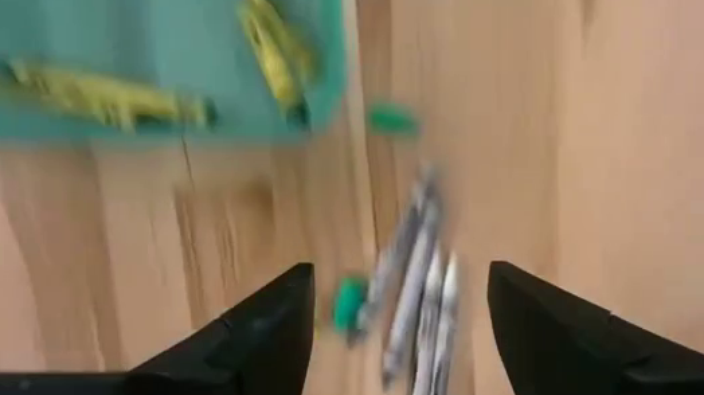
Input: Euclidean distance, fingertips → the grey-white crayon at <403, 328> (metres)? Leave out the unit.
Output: 0.102
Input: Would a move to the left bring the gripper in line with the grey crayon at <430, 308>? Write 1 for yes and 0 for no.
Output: 0
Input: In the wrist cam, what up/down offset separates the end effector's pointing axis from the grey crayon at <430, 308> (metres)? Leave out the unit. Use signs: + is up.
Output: -0.058
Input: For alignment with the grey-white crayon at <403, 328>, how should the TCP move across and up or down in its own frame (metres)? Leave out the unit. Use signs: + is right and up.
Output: (0.008, -0.067)
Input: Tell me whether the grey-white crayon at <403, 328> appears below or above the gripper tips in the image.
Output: below
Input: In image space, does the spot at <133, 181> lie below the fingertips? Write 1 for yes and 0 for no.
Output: 0
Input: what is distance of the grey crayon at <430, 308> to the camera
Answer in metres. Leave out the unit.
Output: 0.205
